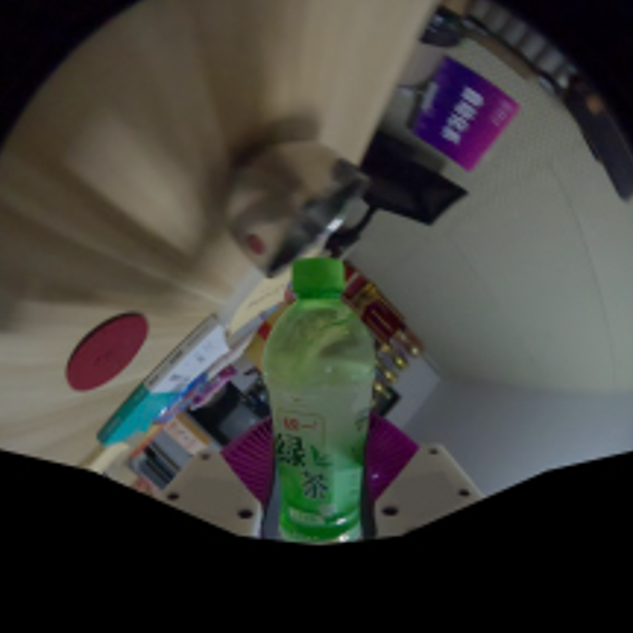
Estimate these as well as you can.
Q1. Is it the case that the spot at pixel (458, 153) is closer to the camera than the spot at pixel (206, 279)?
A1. Nope

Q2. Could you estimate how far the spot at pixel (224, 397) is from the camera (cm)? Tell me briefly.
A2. That's 327.0 cm.

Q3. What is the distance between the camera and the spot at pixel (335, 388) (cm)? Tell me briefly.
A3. 10.3 cm or so.

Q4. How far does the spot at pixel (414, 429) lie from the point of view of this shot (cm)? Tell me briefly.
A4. Roughly 320.9 cm from the viewpoint.

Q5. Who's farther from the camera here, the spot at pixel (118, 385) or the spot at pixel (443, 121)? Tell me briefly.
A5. It's the spot at pixel (443, 121).

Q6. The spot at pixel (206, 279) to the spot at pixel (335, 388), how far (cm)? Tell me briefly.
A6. The distance is about 17.4 cm.

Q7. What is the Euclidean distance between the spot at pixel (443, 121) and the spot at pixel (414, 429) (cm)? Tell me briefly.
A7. Best guess: 357.6 cm.

